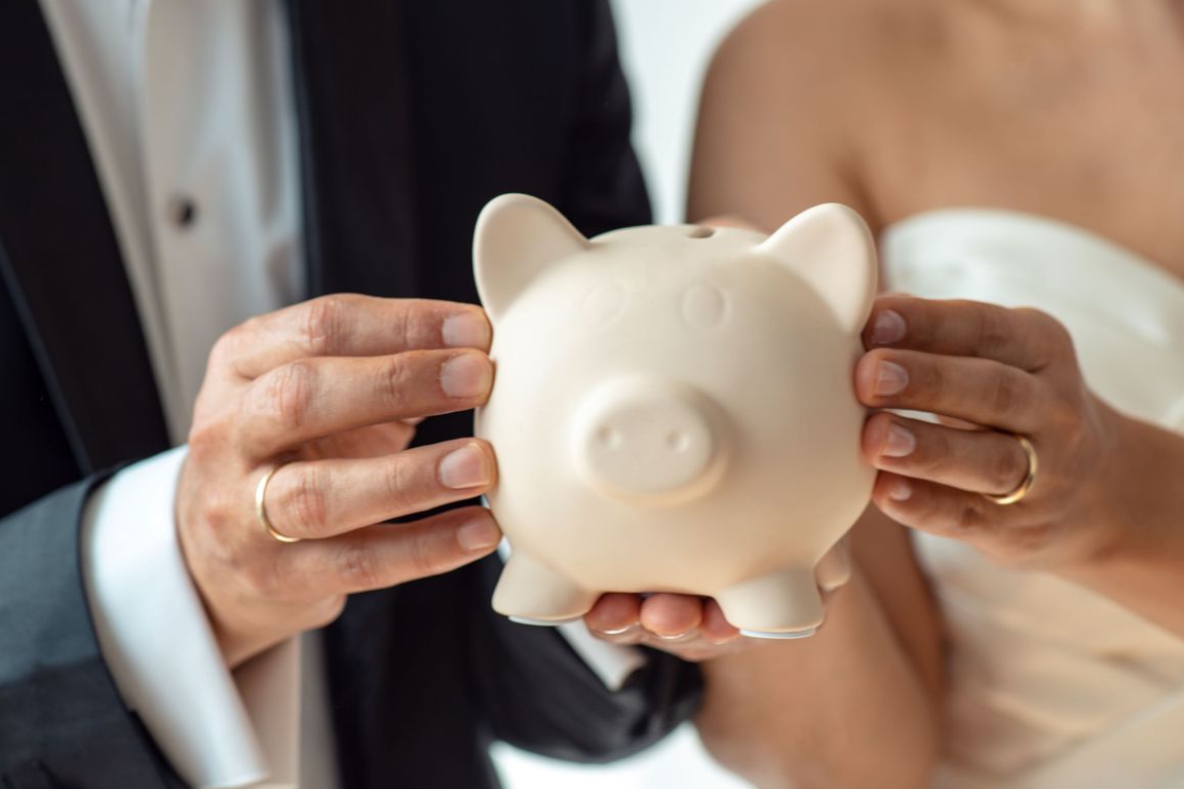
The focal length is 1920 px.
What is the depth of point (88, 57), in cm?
69.4
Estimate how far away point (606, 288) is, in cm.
53.2
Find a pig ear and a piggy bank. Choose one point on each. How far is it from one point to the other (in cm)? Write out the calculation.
Pig ear: pixel (830, 258), depth ≈ 54.2 cm
Piggy bank: pixel (675, 408), depth ≈ 51.1 cm
Difference in the image plane ≈ 6.2 cm
Depth difference = 54.2 − 51.1 = 3.1 cm
Total distance = √(difference in the image plane² + depth difference²) = √(6.2² + 3.1²) = 6.9 cm
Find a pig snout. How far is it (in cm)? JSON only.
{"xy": [649, 440], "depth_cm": 51.2}
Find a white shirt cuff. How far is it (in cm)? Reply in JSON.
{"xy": [184, 645], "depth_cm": 61.0}
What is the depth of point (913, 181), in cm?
81.2
